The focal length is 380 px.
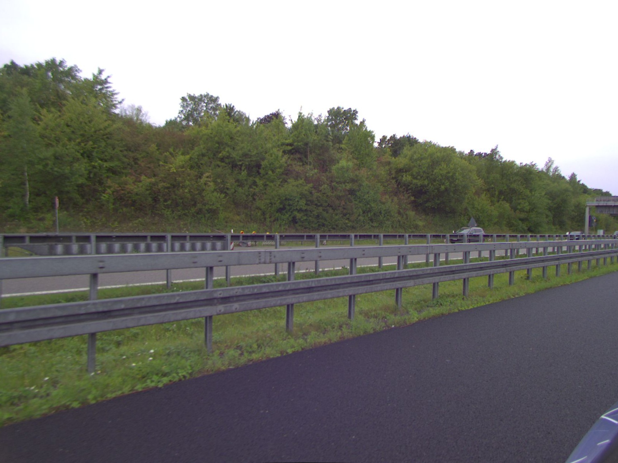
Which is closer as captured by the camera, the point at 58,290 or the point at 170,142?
the point at 58,290

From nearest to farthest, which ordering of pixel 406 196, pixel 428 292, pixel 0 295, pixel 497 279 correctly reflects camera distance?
pixel 0 295 → pixel 428 292 → pixel 497 279 → pixel 406 196

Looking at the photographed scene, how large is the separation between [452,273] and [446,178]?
147 ft

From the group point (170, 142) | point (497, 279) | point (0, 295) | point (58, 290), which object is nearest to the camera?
point (0, 295)

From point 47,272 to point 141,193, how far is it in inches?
1172

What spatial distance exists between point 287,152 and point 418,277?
32.7 meters

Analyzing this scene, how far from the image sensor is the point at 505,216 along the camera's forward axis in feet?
198

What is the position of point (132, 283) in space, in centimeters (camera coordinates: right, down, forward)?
(-372, 106, 807)

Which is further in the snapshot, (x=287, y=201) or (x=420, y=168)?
(x=420, y=168)

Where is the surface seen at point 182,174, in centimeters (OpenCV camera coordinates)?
(-1073, -462, 3226)

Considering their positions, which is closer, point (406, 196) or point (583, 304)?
point (583, 304)

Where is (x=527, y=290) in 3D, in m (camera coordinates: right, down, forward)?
(5.49, 1.43, 9.71)

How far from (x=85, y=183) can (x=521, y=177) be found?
6669cm

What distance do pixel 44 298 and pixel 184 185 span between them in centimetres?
2865

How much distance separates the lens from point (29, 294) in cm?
663

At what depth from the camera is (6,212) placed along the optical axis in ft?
90.7

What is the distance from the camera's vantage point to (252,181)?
37.3m

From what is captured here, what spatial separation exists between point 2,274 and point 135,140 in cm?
3411

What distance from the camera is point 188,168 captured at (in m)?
36.9

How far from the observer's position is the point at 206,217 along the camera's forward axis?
33119mm

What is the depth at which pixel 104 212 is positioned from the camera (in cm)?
3037

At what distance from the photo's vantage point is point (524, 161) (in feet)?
229

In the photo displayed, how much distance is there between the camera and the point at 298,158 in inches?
1708
